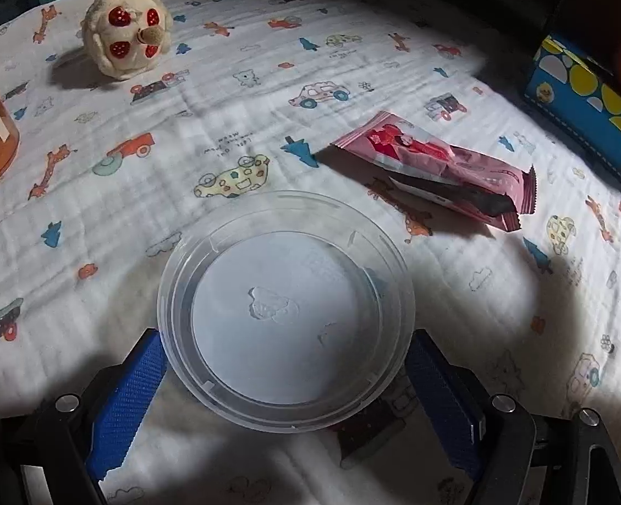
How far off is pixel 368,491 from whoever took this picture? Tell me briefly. Its depth is about 4.7 inches.
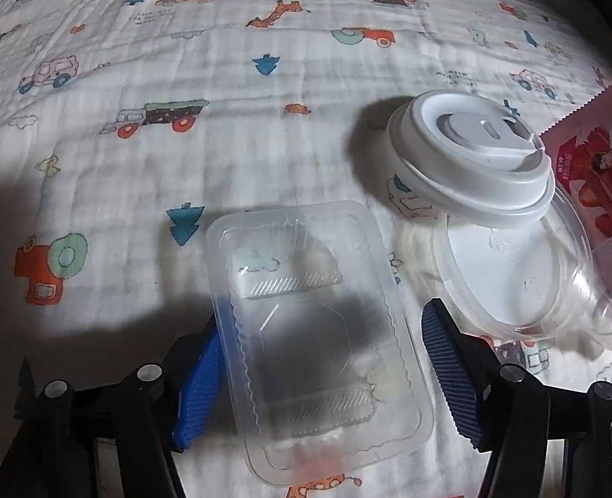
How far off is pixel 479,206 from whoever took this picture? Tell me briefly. Its depth is about 5.1 inches.
